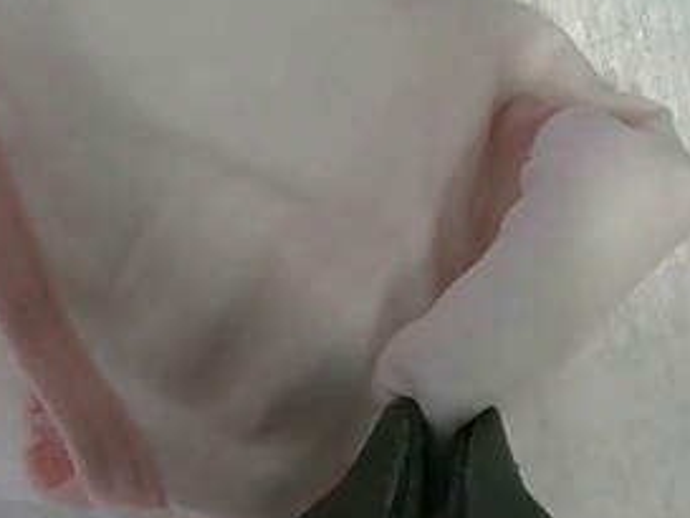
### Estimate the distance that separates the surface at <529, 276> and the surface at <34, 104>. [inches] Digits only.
2.9

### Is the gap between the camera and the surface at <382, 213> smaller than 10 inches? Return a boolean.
True

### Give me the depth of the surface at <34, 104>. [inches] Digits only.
5.7

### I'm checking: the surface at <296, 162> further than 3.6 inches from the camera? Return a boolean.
True

